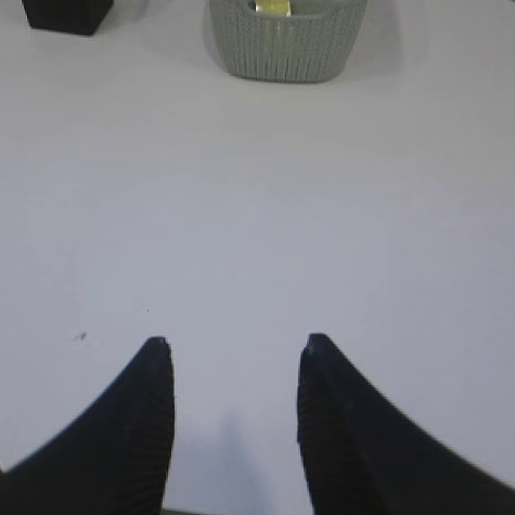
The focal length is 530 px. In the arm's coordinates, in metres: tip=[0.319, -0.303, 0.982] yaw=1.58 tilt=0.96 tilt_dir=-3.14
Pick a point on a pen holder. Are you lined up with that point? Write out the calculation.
Pen holder: at (303, 48)
Spot straight below the gripper: (225, 475)
Offset right in the picture ≈ 0.074 m
Offset up in the picture ≈ 0.360 m
Picture right, in the arm's axes = (cos(yaw), sin(yaw)) = (cos(1.58), sin(1.58)) = (-0.009, 1.000)
Picture up, in the arm's axes = (-sin(yaw), cos(yaw)) = (-1.000, -0.009)
Move = offset right × picture right + offset up × picture up = 0.074 × (-0.009, 1.000) + 0.360 × (-1.000, -0.009) = (-0.361, 0.071) m
Goal = tip + move = (0.319, -0.303) + (-0.361, 0.071) = (-0.042, -0.232) m
Distance to move = √((-0.361)² + 0.071²) = 0.368 m
Lined up (within 0.02 m)? 0.368 ≥ 0.02, so no
